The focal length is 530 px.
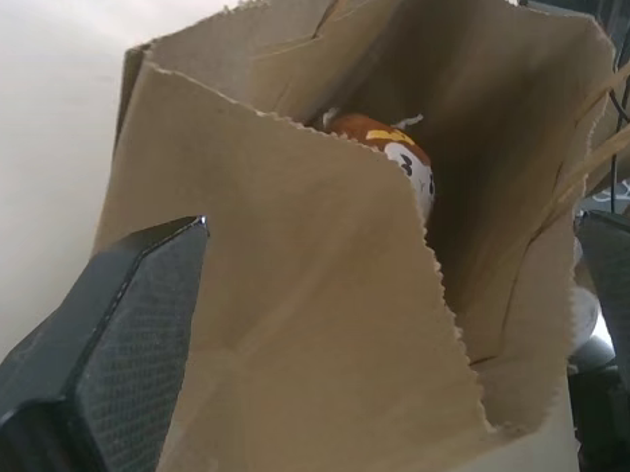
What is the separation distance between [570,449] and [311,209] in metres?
0.198

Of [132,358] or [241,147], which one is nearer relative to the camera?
[132,358]

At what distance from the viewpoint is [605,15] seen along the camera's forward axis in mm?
278

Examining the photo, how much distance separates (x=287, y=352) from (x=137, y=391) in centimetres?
5.4

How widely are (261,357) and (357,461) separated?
1.32 inches

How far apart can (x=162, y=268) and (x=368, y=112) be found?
0.190 meters

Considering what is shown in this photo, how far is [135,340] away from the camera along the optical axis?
70mm

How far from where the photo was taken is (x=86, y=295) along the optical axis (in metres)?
0.069

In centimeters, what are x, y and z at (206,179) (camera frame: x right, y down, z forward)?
(-2.2, -1.2, 10.8)

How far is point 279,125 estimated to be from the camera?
0.322 ft

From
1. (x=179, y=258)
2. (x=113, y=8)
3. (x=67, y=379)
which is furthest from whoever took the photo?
(x=113, y=8)

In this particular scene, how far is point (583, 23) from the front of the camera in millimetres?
180

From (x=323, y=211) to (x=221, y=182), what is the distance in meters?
0.022

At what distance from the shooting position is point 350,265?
0.106 metres

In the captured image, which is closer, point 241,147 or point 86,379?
point 86,379

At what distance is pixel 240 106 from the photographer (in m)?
0.098

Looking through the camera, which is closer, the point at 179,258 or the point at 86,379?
the point at 86,379

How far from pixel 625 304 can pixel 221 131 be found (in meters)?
0.078

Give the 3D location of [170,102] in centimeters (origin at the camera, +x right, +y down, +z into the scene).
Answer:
(-2.7, -2.5, 10.1)

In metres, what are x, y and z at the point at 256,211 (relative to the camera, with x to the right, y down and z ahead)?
(-0.012, -0.005, 0.108)

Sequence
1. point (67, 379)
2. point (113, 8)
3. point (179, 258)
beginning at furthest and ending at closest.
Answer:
point (113, 8) → point (179, 258) → point (67, 379)

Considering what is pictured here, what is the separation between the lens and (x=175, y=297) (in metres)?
0.084

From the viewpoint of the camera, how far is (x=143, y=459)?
2.84 inches
